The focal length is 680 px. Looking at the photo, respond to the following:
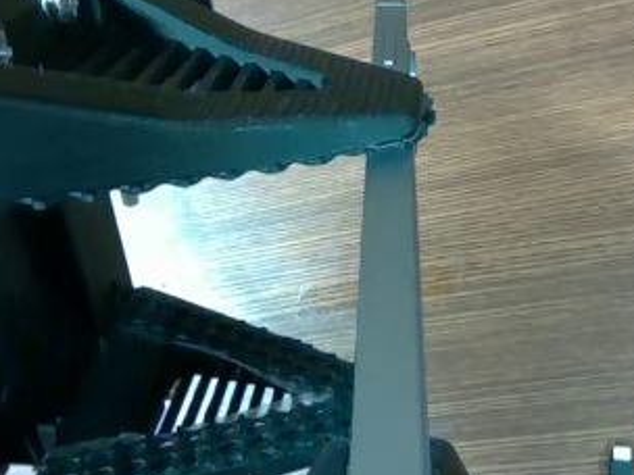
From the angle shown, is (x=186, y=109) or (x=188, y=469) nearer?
(x=186, y=109)

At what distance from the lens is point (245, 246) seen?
39.9 centimetres

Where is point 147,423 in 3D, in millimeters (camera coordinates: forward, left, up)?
(166, 40, -44)

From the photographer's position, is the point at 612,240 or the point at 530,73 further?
the point at 530,73

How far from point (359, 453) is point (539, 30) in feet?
1.131

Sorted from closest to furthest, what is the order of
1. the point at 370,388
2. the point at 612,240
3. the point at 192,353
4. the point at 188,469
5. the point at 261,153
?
the point at 370,388 < the point at 261,153 < the point at 188,469 < the point at 192,353 < the point at 612,240

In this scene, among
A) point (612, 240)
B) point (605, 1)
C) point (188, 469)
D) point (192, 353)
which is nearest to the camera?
point (188, 469)

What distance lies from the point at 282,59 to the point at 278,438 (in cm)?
8.1

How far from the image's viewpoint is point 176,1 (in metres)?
0.118

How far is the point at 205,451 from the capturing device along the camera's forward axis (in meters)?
0.148

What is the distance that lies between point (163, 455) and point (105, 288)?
4.7 cm

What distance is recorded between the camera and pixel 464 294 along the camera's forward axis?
0.351 m

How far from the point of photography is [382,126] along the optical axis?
102 mm

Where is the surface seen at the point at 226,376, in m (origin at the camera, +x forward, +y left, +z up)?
(0.172, 0.022, -0.034)

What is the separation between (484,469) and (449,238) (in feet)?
0.391

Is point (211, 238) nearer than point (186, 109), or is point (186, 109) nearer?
point (186, 109)

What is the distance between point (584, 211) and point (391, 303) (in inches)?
11.14

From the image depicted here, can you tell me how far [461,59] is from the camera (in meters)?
0.377

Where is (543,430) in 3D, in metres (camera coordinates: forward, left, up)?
(0.324, -0.112, -0.095)

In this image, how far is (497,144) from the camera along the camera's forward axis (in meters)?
0.360

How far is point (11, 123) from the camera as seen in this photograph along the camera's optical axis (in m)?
0.092

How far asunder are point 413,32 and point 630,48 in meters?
0.122

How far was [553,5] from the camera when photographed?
0.365m
